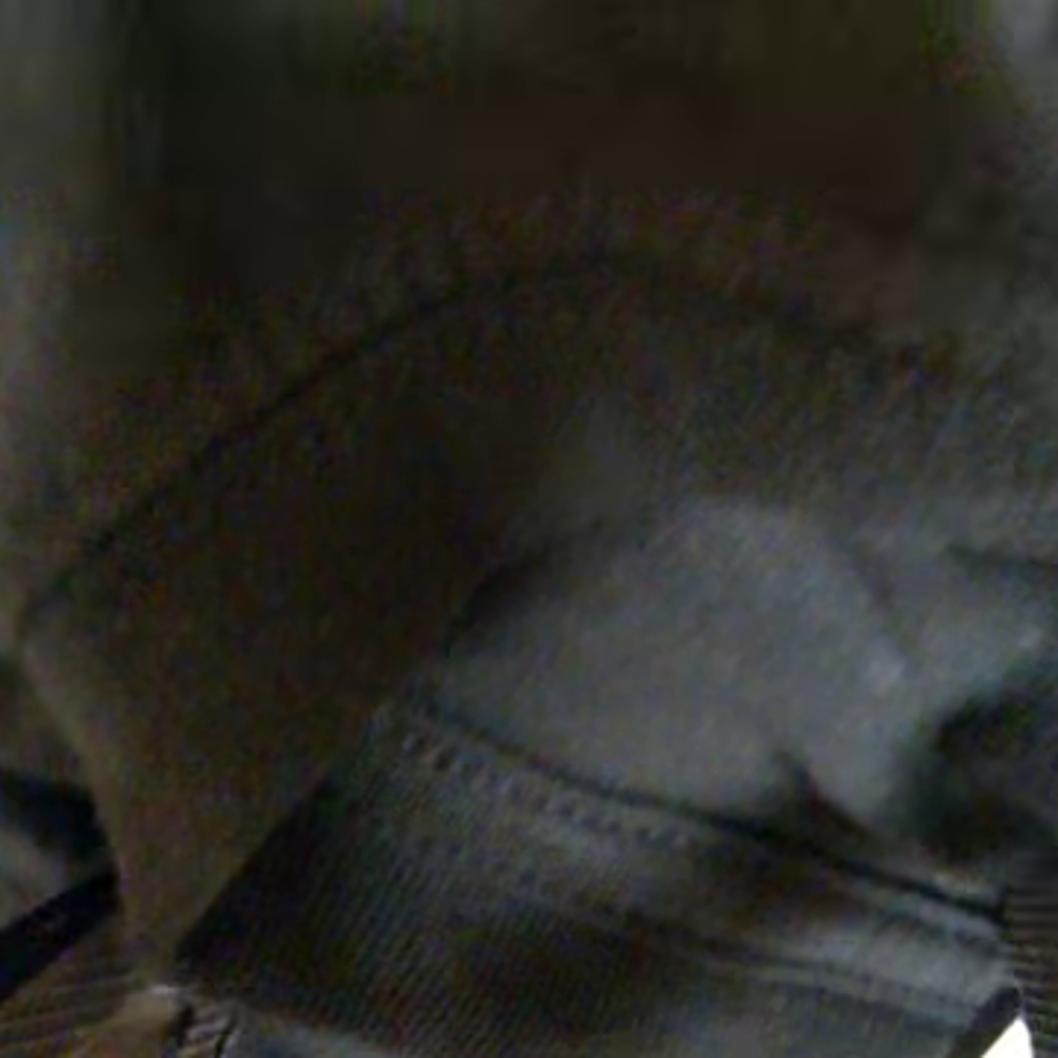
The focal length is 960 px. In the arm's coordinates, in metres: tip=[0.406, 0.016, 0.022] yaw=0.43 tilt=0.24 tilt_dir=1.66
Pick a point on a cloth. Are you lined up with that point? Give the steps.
Cloth: at (633, 430)
Spot straight below the gripper: (632, 868)
Offset right in the picture ≈ -0.001 m
Offset up in the picture ≈ 0.044 m
Picture right, in the arm's axes = (cos(yaw), sin(yaw)) = (cos(0.43), sin(0.43)) = (0.909, 0.417)
Picture up, in the arm's axes = (-sin(yaw), cos(yaw)) = (-0.417, 0.909)
Move = offset right × picture right + offset up × picture up = -0.001 × (0.909, 0.417) + 0.044 × (-0.417, 0.909) = (-0.019, 0.040) m
Goal = tip + move = (0.406, 0.016) + (-0.019, 0.040) = (0.387, 0.056) m
Length of the move = √((-0.019)² + 0.040²) = 0.044 m
Lined up (within 0.02 m)? 0.044 ≥ 0.02, so no
